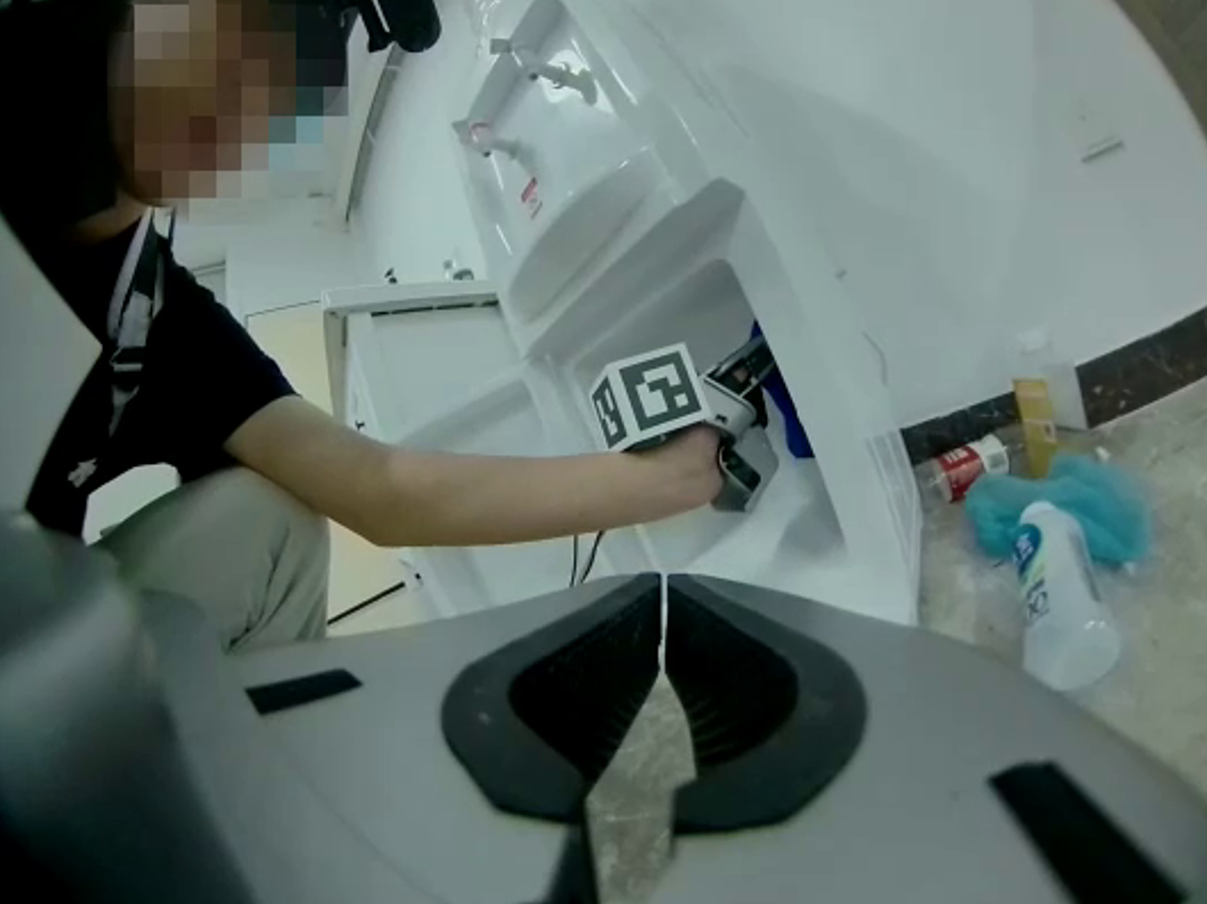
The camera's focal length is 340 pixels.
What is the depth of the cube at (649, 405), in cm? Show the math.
Physical size ≈ 6.8 cm
Endpoints: (633, 357), (661, 438)
Apparent size = √((661 − 633)² + (438 − 357)²) = 86 px
Depth = focal length × physical size ÷ apparent size = 340 × 6.8 ÷ 86 = 26.9 cm
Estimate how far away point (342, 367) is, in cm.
73.8
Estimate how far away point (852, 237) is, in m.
0.43
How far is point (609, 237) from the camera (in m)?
0.25
